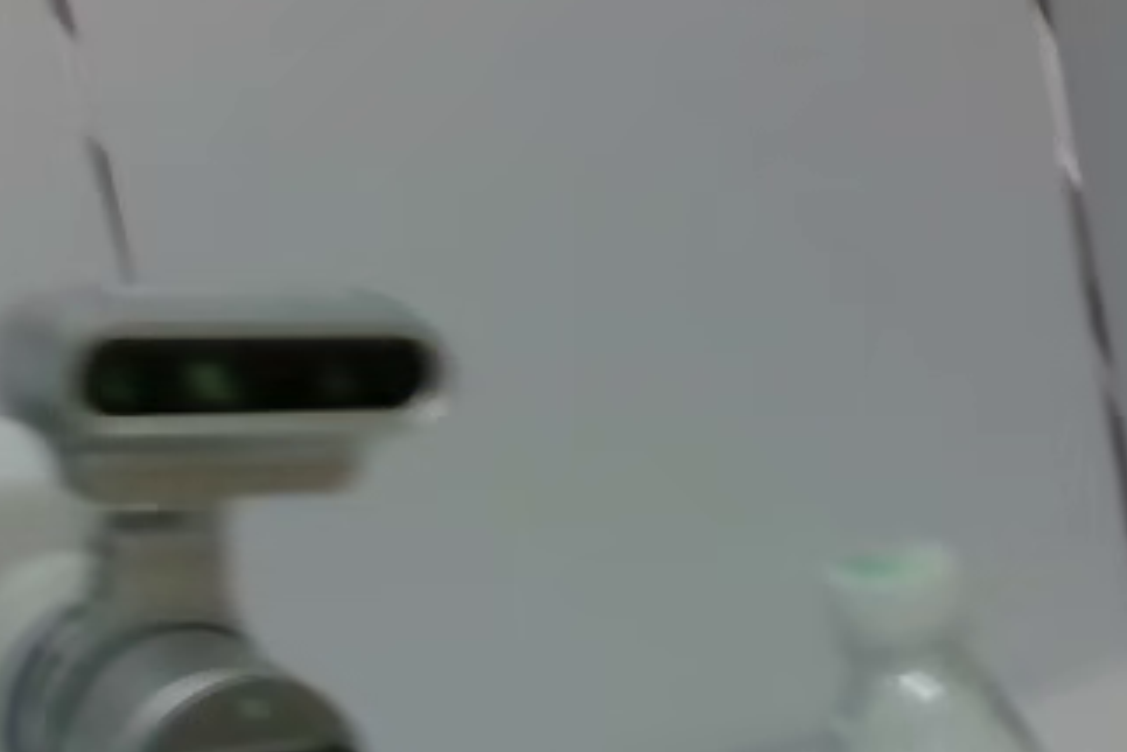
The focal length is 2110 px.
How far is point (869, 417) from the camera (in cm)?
93.7
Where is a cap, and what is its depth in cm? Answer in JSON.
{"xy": [894, 592], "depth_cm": 49.7}
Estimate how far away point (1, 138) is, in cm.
83.6
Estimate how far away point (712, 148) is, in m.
0.90
